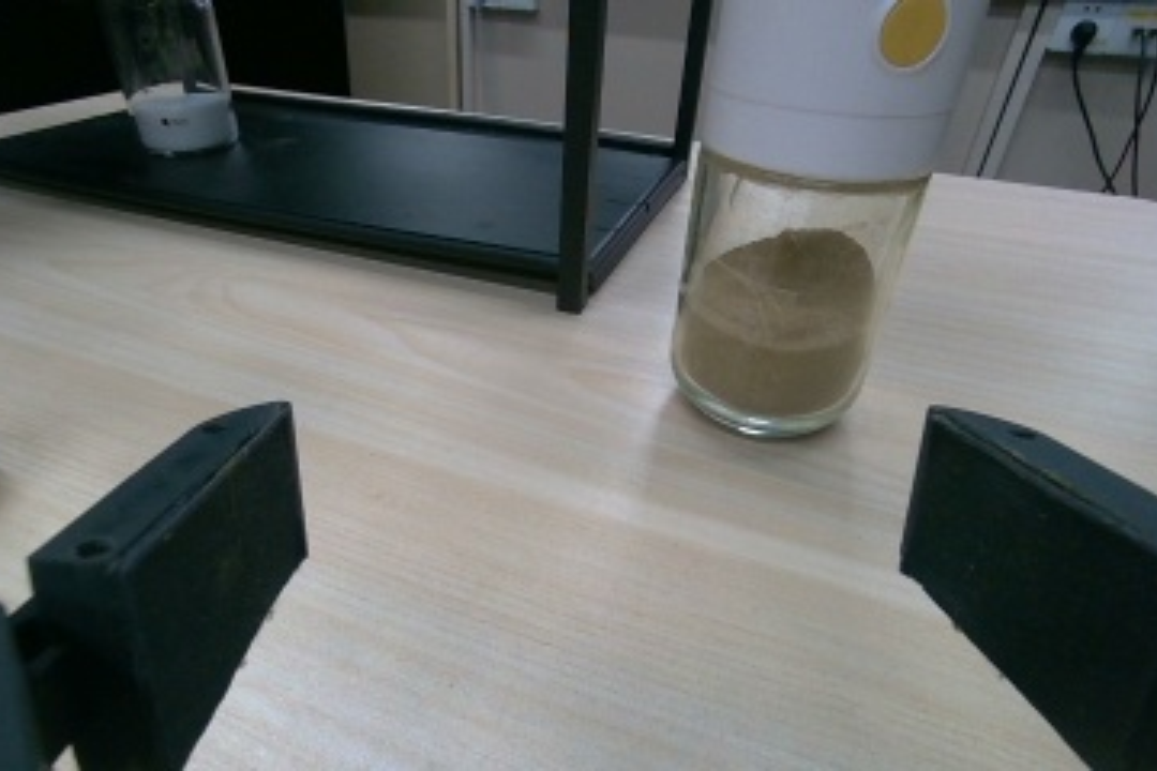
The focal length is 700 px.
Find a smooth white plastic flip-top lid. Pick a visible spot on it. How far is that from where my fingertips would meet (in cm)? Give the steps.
Where the fingertips would meet: pixel (590, 426), depth ≈ 11.2 cm
Smooth white plastic flip-top lid: pixel (837, 72), depth ≈ 15.2 cm
Ahead = object depth - fingertip depth = 15.2 - 11.2 = 4.0 cm
Right of the fingertips ≈ 5.7 cm
Down from the fingertips ≈ -7.5 cm
Total distance = √(ahead² + right² + down²) = √(4.0² + 5.7² + (-7.5)²) = 10.2 cm
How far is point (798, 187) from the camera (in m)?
0.169
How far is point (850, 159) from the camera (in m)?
0.161
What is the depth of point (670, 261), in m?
0.328
